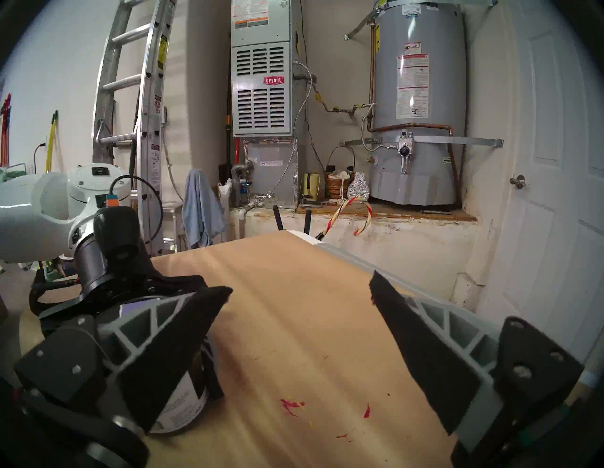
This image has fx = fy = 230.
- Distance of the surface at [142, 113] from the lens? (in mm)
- 977 mm.
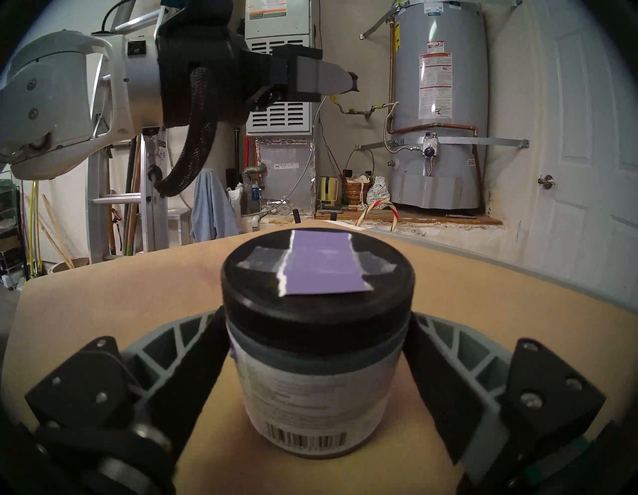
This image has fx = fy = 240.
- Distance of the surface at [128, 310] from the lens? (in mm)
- 182 mm.
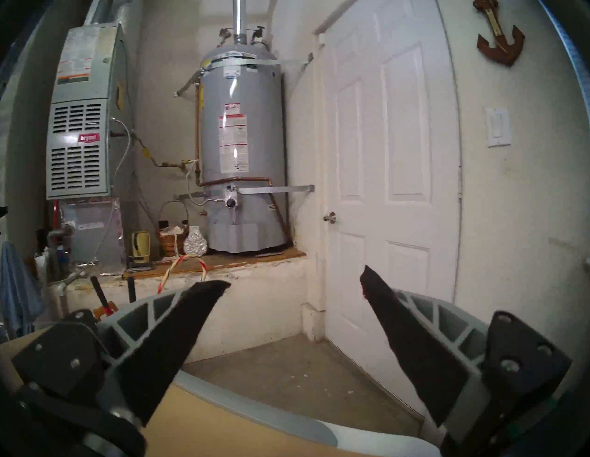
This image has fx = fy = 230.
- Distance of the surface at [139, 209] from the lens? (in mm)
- 1597 mm.
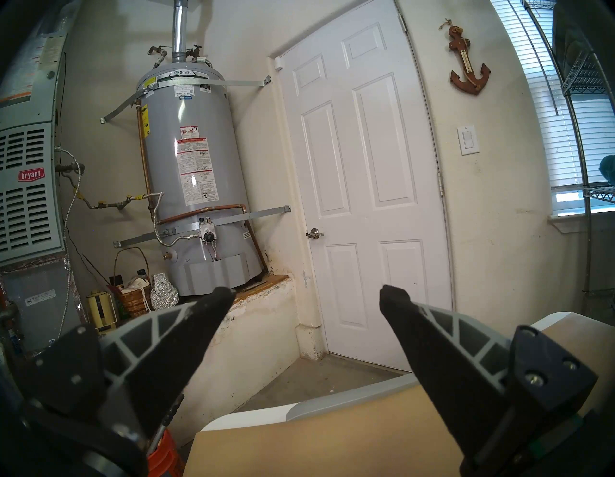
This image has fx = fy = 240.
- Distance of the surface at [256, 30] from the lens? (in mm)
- 1417 mm.
